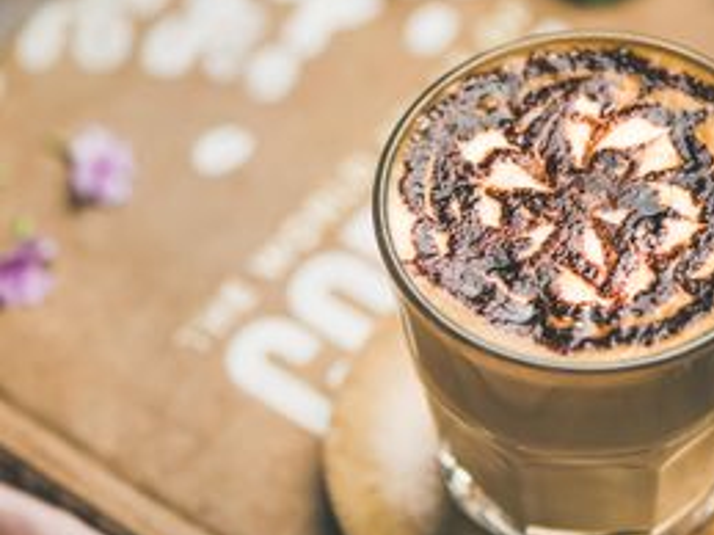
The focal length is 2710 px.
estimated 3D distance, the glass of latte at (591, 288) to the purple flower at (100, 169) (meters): 0.17
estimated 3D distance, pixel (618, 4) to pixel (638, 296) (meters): 0.17
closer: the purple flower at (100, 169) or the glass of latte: glass of latte
